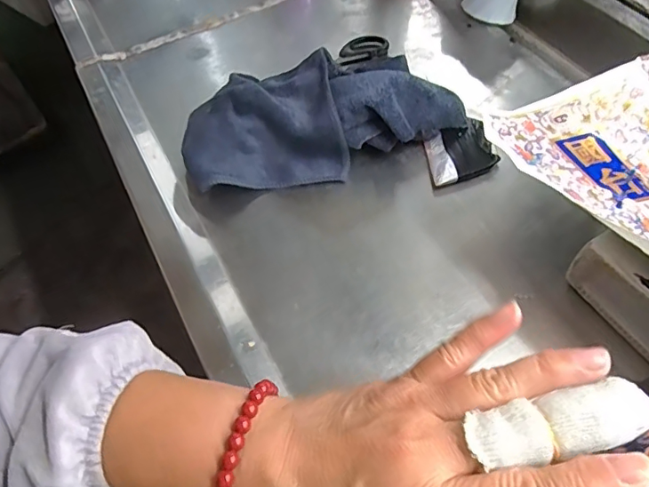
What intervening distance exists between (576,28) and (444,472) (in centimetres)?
56.9

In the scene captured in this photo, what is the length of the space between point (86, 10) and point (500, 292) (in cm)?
78.2

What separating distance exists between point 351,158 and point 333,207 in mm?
53

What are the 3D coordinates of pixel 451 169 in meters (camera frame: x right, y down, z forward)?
(0.108, -0.063, 0.429)

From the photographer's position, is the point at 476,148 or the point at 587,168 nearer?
the point at 587,168

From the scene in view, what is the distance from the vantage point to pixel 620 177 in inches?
13.29

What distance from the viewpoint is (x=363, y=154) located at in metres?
0.447

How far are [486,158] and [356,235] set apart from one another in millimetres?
140

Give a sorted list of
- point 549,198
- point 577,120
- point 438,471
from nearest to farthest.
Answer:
point 438,471 < point 577,120 < point 549,198

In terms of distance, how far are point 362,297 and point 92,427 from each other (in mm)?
195

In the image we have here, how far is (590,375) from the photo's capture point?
7.97 inches

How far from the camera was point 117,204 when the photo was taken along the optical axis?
45.89 inches

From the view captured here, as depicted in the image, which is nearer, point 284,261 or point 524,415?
point 524,415

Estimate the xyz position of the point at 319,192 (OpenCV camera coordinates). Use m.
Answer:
(-0.004, -0.044, 0.431)

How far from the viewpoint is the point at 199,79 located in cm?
58.1

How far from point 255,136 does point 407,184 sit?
0.139m

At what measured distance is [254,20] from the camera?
59.3 centimetres

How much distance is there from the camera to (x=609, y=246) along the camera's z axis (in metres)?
0.324

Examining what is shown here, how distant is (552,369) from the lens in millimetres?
204

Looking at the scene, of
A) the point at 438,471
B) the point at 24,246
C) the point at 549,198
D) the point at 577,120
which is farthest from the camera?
the point at 24,246

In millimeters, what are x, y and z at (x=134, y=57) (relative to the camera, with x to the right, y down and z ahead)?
(-213, -209, 564)

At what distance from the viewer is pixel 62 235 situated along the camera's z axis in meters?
1.139

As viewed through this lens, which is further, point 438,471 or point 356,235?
point 356,235
